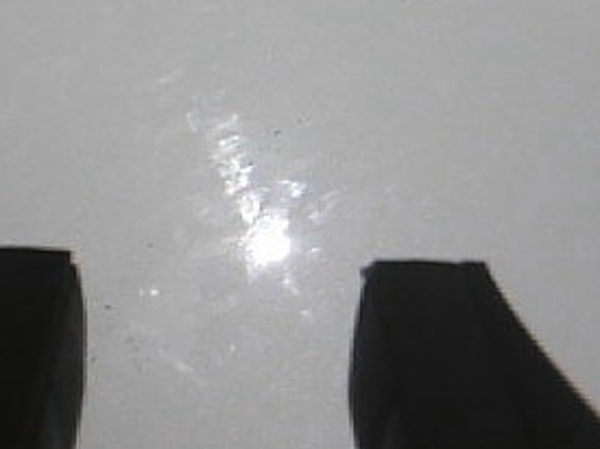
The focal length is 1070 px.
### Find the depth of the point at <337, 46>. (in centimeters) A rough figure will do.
about 46 cm

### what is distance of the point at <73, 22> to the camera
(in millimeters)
about 478 mm

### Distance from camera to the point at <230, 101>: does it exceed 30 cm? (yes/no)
yes

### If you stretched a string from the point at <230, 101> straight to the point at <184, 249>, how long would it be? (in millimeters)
about 73 mm

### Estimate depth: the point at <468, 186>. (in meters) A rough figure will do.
about 0.42 m

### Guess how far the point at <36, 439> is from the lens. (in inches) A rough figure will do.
about 4 in

